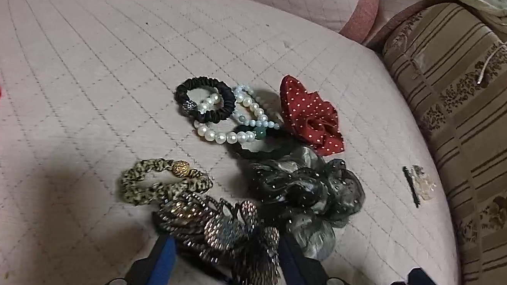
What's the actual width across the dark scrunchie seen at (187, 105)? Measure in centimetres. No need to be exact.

5 cm.

